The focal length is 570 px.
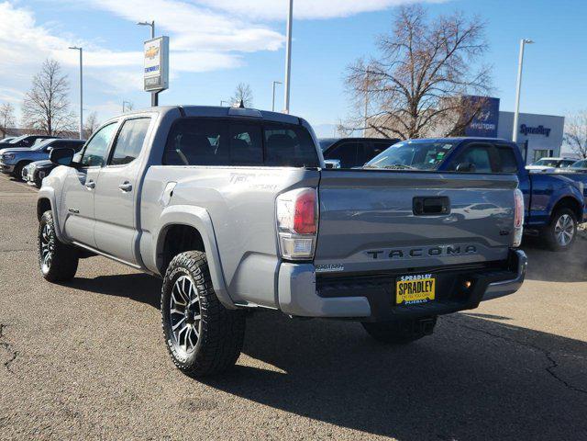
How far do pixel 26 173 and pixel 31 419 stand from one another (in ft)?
69.8

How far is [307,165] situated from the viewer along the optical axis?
5473mm

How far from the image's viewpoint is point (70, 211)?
602cm

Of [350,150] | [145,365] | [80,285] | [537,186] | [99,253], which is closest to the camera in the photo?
[145,365]

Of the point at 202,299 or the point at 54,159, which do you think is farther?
the point at 54,159

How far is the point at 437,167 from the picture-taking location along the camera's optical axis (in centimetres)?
809

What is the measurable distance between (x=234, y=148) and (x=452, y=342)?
2569mm

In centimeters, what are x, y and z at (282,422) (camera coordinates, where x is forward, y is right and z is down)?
(337, -7, 119)

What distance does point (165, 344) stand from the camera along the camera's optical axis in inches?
170

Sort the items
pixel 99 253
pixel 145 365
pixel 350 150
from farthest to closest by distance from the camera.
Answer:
pixel 350 150 → pixel 99 253 → pixel 145 365

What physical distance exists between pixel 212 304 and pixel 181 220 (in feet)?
2.18

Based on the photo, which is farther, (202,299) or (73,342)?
(73,342)

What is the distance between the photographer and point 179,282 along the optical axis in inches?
160

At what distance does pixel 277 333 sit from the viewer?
5.06 metres

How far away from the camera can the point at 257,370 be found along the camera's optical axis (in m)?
4.14

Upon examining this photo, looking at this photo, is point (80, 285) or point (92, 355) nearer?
point (92, 355)

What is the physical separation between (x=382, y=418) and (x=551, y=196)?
7.32 metres

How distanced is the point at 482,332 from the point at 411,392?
1740mm

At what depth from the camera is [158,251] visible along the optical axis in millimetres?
4395

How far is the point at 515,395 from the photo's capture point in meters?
3.86

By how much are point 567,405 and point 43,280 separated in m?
5.55

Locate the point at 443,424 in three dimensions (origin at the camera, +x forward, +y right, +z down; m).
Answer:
(3.39, 0.89, 1.21)

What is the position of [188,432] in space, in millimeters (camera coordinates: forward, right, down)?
(3193, -587, 1181)
